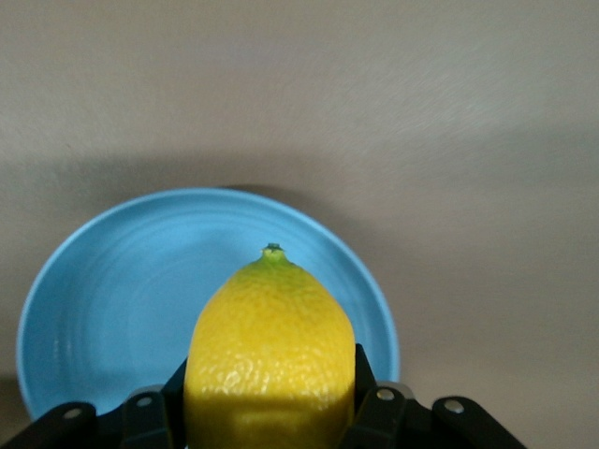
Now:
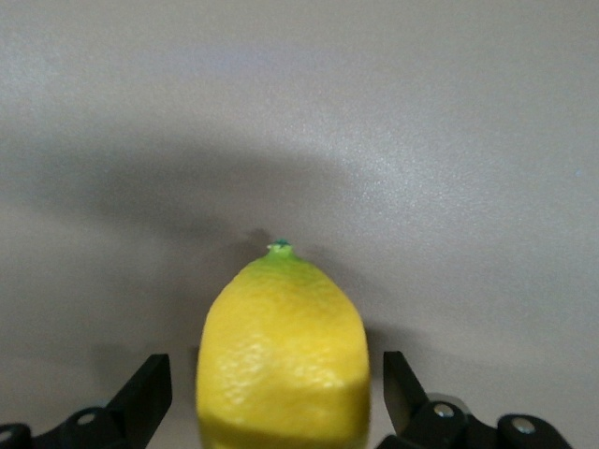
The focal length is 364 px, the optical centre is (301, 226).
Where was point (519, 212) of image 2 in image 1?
out of view
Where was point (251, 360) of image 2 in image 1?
moved
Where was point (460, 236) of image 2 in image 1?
out of view
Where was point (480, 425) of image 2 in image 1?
on the gripper
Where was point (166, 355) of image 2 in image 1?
on the gripper
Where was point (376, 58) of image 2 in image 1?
out of view
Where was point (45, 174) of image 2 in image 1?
[543, 159]
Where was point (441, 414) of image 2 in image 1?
on the gripper
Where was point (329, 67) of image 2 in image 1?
out of view
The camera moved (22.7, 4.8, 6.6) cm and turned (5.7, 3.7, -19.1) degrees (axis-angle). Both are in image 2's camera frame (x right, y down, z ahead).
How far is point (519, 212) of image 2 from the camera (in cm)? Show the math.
Match in image 1: out of view, so can't triangulate
Depth: about 15.3 cm
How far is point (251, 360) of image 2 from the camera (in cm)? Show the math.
Match in image 1: it moved, so can't triangulate
Depth: about 10.1 cm
